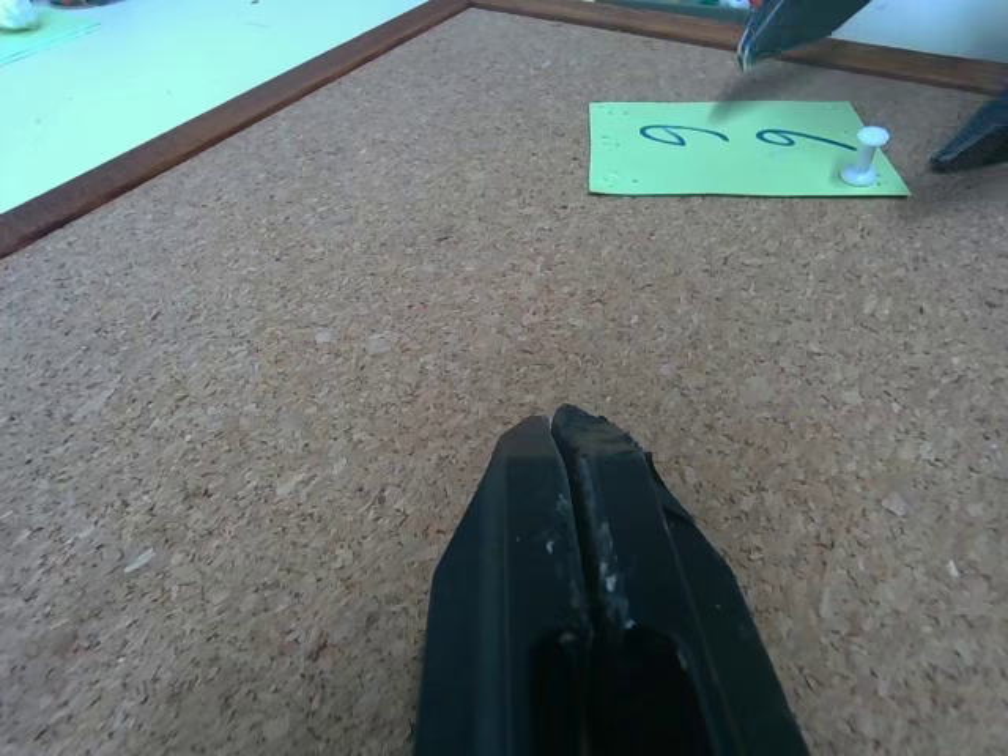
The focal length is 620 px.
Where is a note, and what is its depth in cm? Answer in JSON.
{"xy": [725, 150], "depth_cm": 16.7}
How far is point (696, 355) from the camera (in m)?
0.12
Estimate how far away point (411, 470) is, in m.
0.11
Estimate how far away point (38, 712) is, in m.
0.09
